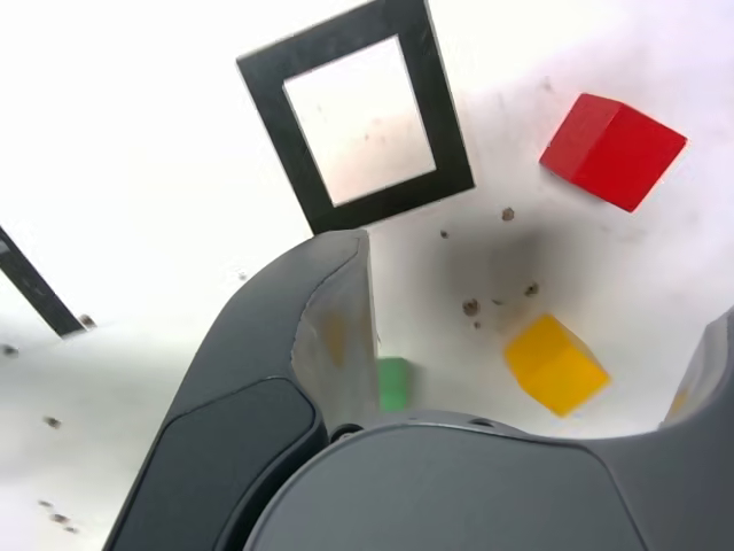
Of the red cube near (x=613, y=148) and the yellow cube near (x=556, y=363), the one in front from the camera's view is the red cube.
The true width of the red cube near (x=613, y=148) is 5.5 centimeters.
As far as I can tell, the green cube near (x=395, y=382) is 29.4 centimeters from the camera.
